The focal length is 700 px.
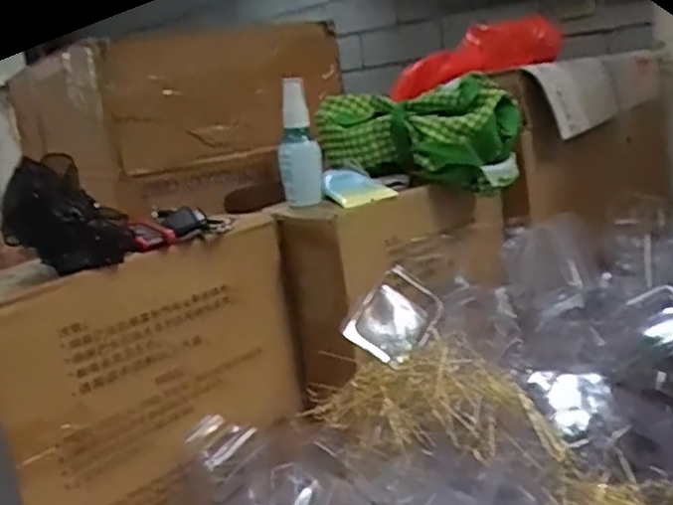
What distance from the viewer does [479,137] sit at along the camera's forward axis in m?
0.69

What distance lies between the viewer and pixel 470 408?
1.809 ft

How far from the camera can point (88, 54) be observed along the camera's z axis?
0.80 m

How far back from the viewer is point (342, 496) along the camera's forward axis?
55.1 centimetres

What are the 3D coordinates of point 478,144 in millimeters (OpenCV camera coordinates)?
(139, -106, 690)

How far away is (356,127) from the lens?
0.75 metres

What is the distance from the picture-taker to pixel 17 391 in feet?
1.60

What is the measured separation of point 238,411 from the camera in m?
0.65

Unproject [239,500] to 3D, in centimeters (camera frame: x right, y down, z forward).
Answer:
(-8.4, 21.5, 61.1)

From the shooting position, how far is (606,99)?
0.87 metres

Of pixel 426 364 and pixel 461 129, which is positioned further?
pixel 461 129

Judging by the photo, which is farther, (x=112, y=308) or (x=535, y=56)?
(x=535, y=56)

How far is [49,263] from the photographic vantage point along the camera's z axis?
562 millimetres

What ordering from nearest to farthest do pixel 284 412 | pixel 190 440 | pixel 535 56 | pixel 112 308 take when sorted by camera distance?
pixel 112 308
pixel 190 440
pixel 284 412
pixel 535 56

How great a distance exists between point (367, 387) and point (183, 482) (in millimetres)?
178

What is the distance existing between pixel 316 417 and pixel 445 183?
0.28 metres

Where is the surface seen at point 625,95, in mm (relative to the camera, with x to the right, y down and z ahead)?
(370, -200, 902)

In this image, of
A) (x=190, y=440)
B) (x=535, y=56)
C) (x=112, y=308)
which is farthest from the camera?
(x=535, y=56)

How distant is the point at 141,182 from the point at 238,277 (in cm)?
24.4

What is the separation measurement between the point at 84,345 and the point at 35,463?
3.54 inches

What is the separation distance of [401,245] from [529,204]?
0.652ft

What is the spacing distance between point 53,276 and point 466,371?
0.33m
